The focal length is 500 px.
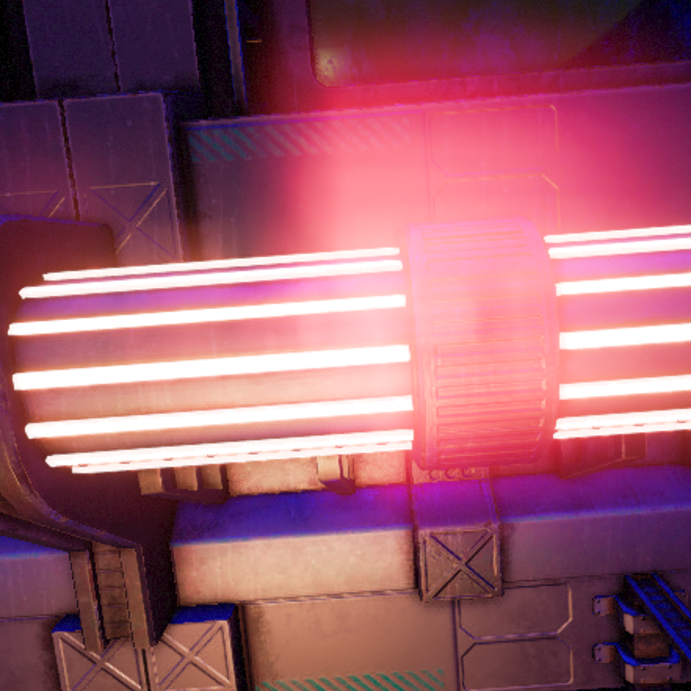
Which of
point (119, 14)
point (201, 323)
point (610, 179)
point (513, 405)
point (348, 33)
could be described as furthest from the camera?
point (348, 33)

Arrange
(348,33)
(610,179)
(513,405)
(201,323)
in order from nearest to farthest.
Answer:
(513,405)
(201,323)
(610,179)
(348,33)

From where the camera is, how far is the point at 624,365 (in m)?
1.51

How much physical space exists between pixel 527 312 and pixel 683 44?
2536 millimetres

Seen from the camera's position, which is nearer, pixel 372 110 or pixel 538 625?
pixel 372 110

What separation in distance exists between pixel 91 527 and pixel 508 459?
1.55 meters

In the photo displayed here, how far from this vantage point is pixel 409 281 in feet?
5.01

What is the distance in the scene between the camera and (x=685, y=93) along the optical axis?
211 centimetres

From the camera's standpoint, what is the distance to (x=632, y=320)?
4.87 feet

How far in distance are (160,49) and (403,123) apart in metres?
1.39

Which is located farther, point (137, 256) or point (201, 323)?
point (137, 256)

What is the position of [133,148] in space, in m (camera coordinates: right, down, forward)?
(-0.90, -0.85, 2.16)

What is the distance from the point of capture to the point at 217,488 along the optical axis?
2.62m

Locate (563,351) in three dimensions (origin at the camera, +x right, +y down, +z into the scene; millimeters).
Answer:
(675, 18, 1513)

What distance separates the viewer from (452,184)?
2.24 m

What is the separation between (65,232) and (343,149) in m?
1.18

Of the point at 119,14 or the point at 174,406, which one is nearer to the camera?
the point at 174,406

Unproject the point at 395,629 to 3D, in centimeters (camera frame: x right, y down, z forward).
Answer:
(27, 146, 266)

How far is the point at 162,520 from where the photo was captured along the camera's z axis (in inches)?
101

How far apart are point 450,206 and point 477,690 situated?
2509 millimetres

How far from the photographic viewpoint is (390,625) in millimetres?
2657

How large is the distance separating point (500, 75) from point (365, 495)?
2376 mm

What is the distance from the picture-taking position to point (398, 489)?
2661 mm
